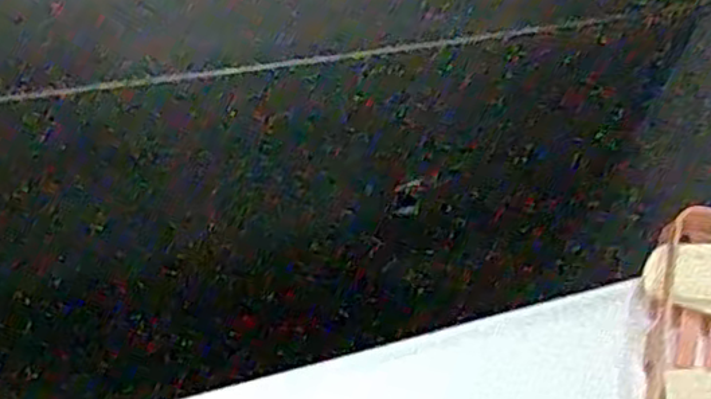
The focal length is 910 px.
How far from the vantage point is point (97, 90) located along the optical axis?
0.394 m

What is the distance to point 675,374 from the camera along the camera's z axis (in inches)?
14.96

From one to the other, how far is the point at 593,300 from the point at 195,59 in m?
0.199

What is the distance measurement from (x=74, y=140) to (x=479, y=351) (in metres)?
0.199

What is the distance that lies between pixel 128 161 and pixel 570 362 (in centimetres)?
21.3

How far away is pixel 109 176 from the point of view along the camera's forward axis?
0.415 m

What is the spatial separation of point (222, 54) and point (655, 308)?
21.4cm

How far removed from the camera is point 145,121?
41.0cm

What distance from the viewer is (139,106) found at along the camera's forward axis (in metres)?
0.407

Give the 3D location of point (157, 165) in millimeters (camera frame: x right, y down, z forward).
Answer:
(-92, -16, 423)

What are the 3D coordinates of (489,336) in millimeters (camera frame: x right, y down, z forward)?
(55, 56, 377)

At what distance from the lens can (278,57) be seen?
403 mm

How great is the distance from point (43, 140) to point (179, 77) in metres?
0.067

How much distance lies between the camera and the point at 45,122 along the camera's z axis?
1.296ft

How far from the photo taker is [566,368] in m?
0.374

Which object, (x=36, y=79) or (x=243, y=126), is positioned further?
(x=243, y=126)

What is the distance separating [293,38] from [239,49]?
0.024m

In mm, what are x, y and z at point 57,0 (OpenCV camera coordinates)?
(-121, -80, 363)

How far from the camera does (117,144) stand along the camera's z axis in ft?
1.345
